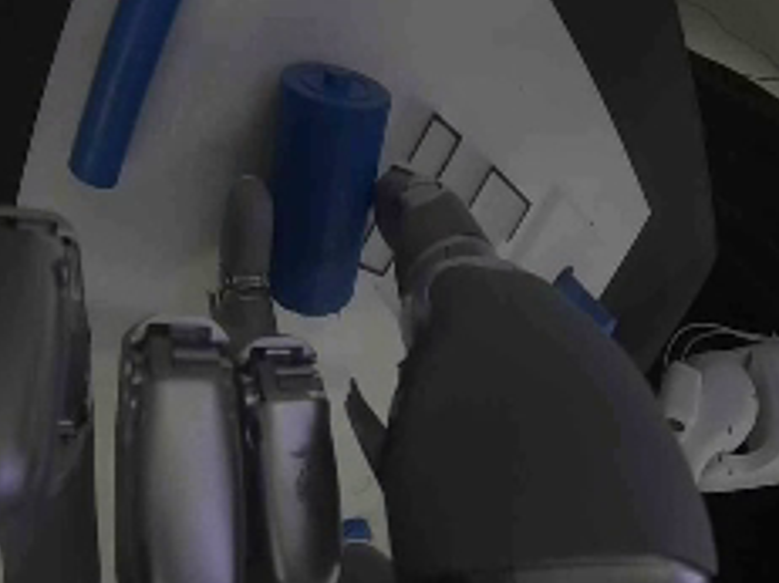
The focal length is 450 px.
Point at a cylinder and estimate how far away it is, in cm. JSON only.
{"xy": [332, 119], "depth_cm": 11.5}
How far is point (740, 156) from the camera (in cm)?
103.3
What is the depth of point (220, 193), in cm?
14.4
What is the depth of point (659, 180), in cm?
31.1
